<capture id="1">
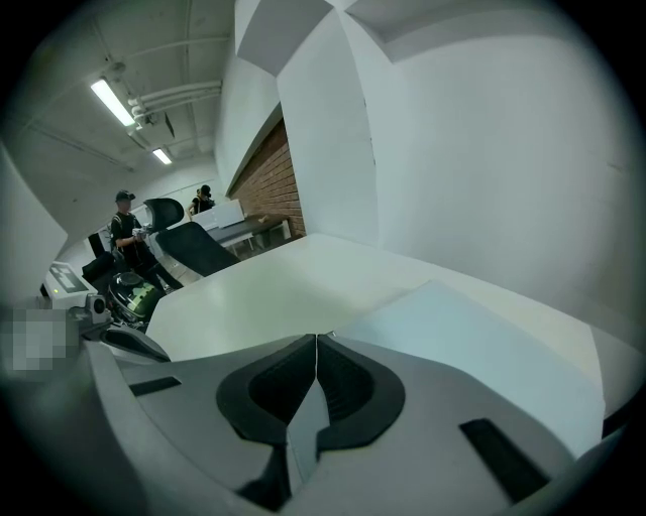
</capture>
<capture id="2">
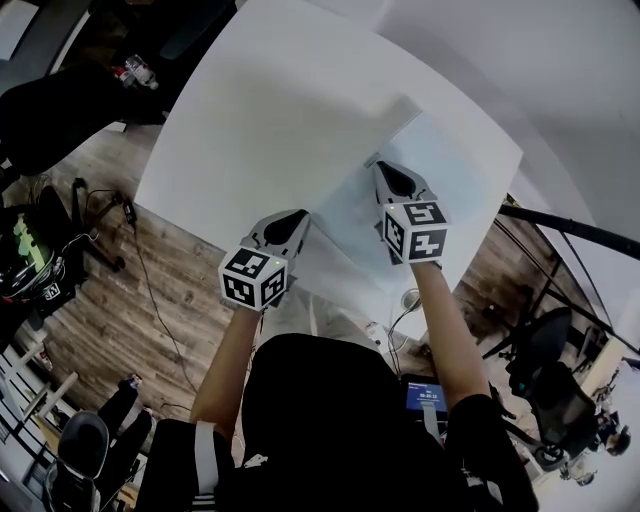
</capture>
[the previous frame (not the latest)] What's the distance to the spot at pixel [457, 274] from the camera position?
0.239 m.

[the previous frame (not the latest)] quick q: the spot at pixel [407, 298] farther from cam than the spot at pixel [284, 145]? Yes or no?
No.

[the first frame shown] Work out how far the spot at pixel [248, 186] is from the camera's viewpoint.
1.955 m.

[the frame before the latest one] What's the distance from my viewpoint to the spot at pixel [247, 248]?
2.834 m.

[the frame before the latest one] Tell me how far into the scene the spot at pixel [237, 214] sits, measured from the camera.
1.489 m.

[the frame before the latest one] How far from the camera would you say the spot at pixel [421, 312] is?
0.126 m.

